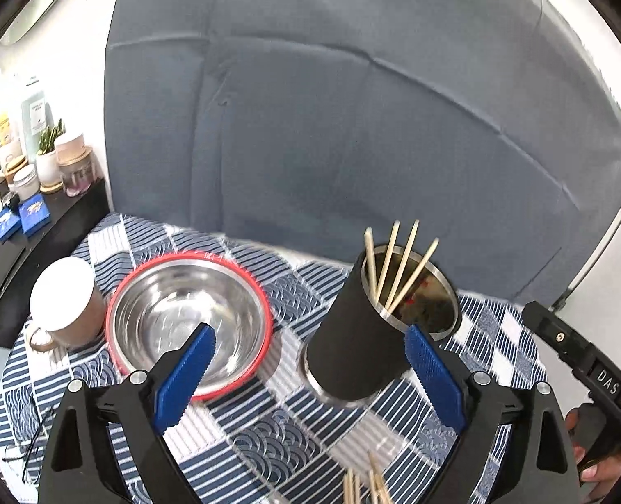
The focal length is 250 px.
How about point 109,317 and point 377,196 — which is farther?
point 377,196

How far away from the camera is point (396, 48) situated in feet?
0.681

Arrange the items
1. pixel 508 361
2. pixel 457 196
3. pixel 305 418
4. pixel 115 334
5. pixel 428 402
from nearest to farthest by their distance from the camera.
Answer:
pixel 115 334 < pixel 305 418 < pixel 428 402 < pixel 457 196 < pixel 508 361

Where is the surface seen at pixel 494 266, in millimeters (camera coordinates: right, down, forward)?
(383, 27, 422)

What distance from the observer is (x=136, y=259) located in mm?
319

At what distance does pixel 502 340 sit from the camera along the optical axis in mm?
408

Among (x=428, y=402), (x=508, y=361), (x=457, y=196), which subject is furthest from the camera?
(x=508, y=361)

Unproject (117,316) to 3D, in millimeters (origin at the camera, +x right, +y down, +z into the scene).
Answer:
(-201, 67, 199)

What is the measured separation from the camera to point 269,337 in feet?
0.780

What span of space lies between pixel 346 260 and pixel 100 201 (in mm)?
472

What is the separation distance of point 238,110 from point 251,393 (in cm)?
33.6

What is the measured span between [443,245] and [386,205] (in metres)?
0.140

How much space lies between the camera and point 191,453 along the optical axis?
0.168 meters

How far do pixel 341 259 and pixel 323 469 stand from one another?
12.73 inches

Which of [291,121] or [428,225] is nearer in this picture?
[291,121]

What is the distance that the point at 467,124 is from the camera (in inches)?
10.14

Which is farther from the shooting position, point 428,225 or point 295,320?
point 428,225

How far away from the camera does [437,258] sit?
0.416 metres

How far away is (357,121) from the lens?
27.6 cm

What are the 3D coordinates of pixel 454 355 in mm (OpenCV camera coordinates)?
(56, 40, 79)

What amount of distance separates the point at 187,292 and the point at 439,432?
0.380 meters

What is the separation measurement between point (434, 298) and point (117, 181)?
0.508m

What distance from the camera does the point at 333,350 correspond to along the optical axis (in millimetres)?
219
